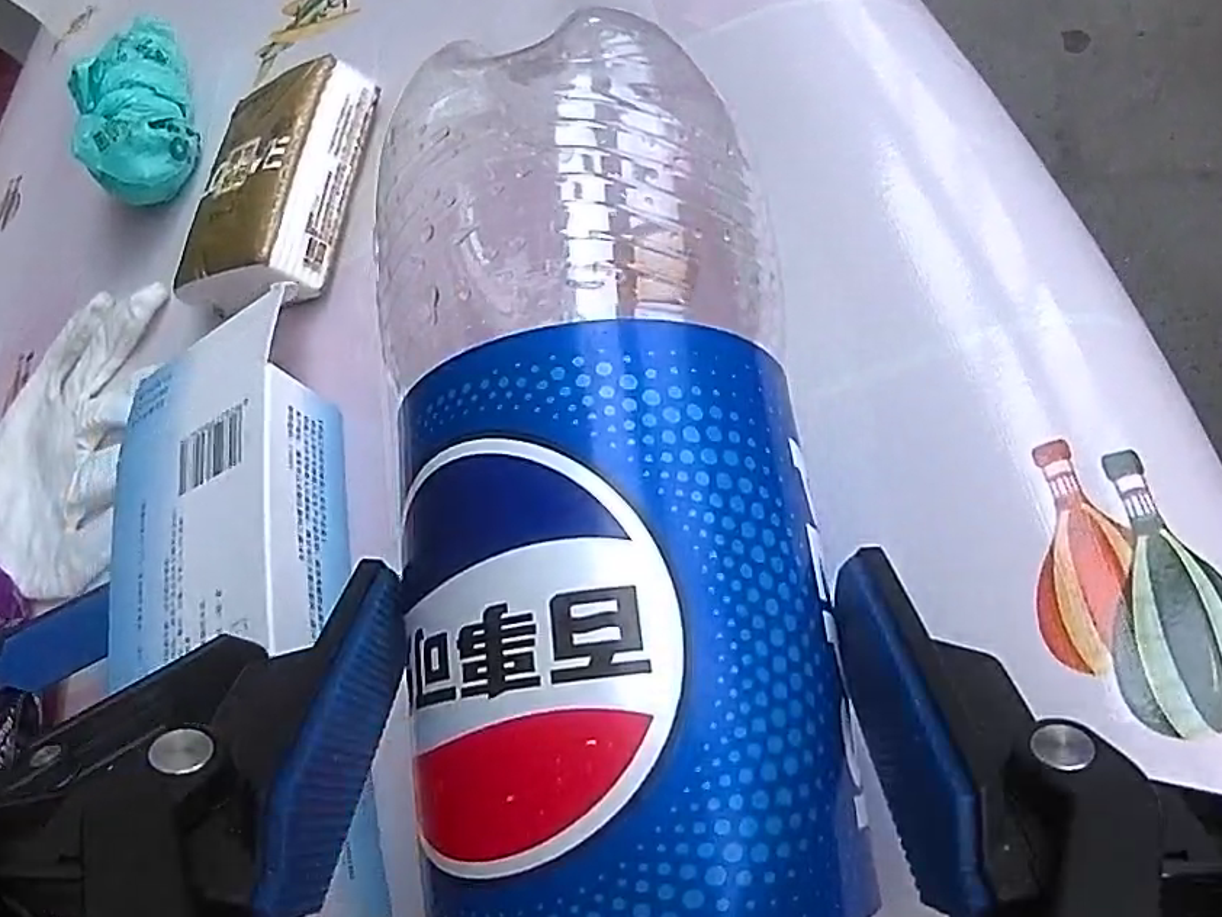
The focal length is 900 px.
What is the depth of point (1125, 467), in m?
0.130
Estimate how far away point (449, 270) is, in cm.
11.9
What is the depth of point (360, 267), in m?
0.244
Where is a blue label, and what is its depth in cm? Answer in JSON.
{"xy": [636, 791], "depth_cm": 8.3}
